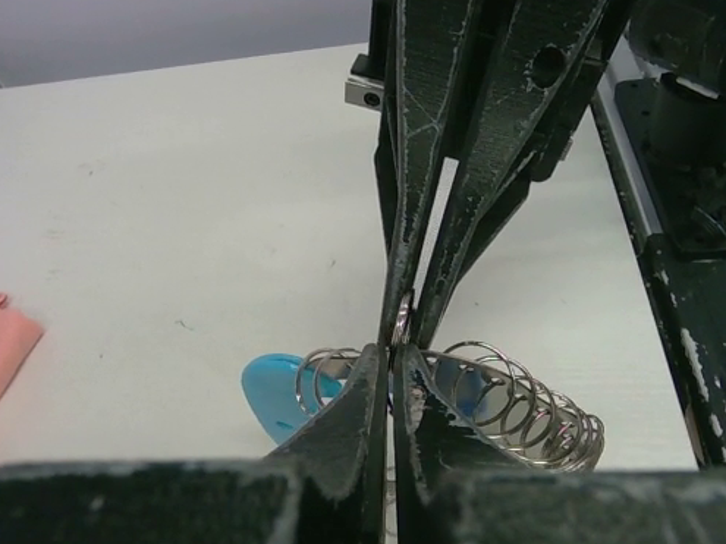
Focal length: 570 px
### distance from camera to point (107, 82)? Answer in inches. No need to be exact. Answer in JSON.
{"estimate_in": 26}

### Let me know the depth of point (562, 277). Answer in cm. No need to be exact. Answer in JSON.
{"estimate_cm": 36}

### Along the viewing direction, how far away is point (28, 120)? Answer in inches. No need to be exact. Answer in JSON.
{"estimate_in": 25}

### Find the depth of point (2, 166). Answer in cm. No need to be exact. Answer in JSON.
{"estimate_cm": 58}

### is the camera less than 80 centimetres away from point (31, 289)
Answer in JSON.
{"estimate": true}

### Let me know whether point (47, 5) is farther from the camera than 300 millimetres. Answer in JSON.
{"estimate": true}

